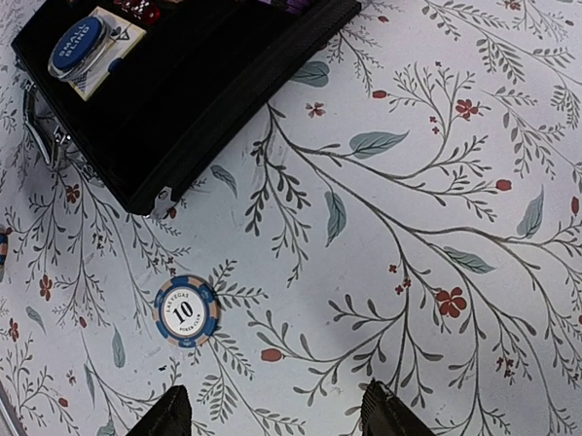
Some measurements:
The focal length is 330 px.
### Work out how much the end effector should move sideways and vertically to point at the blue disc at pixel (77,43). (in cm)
Left: 14.5cm / up: 13.3cm

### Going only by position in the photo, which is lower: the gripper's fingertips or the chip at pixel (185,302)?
The gripper's fingertips

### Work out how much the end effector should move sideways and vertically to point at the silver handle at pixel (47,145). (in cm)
Left: 18.3cm / up: 5.7cm

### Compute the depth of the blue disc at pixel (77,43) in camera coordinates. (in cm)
18.9cm

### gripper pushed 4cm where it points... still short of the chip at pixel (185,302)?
Yes

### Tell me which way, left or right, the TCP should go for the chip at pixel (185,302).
Left

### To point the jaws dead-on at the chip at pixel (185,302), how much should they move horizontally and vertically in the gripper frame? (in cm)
Left: 4.8cm / down: 2.1cm

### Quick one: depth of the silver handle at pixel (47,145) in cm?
22.1cm

